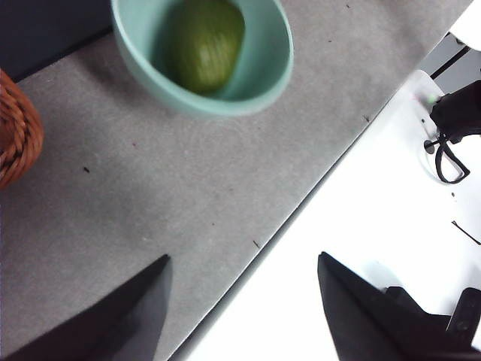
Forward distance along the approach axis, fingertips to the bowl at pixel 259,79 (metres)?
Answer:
0.180
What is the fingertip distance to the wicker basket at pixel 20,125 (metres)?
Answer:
0.169
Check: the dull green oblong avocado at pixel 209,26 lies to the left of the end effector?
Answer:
yes
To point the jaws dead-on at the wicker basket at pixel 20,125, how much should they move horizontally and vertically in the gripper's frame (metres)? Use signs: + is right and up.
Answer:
(-0.135, 0.030)
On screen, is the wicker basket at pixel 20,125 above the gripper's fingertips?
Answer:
yes
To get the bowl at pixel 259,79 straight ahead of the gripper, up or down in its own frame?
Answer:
up
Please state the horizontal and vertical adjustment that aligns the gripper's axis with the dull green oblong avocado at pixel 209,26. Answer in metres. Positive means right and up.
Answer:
(-0.027, 0.089)
